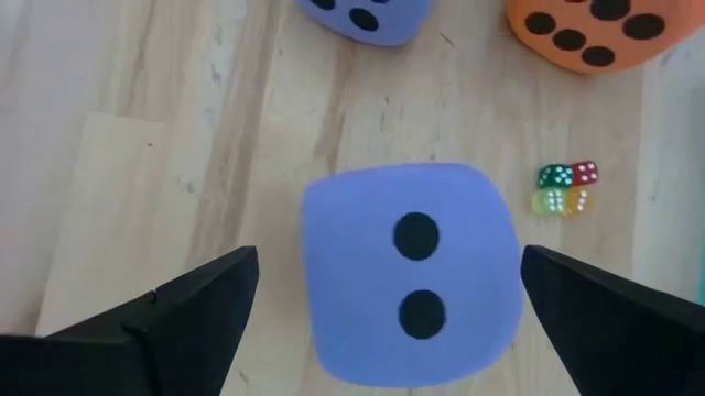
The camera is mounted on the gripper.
how much sideways and how much vertical for the gripper to target the orange die at pixel x=596, y=36
In m, please. Format: JSON Use signs: + is right and down. Answer: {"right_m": 0.116, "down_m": -0.071}
Let me know the depth of the purple die at pixel x=380, y=22. In m, please. Format: JSON Answer: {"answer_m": 0.183}
To get my fingers lined up with the red die at pixel x=586, y=172, which way and how far do I move sideways in m? Format: JSON Count right as positive. Answer: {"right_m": 0.123}
tcp to the orange die at pixel x=596, y=36 along the approach axis, how far
In m, please. Format: JSON Answer: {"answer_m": 0.108}
